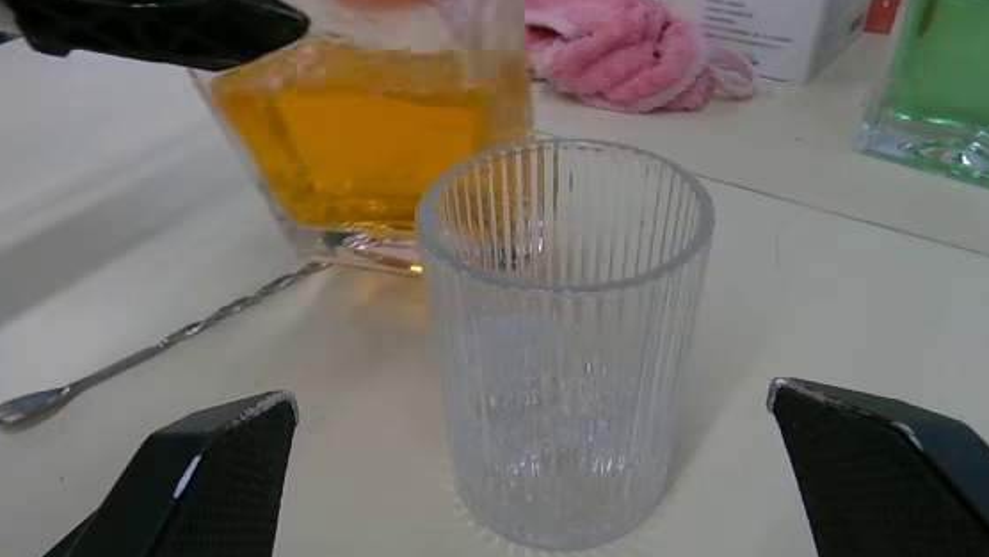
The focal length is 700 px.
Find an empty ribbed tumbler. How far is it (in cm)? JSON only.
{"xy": [566, 346], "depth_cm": 14.5}
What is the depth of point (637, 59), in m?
0.389
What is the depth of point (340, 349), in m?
0.263
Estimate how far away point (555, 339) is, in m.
0.144
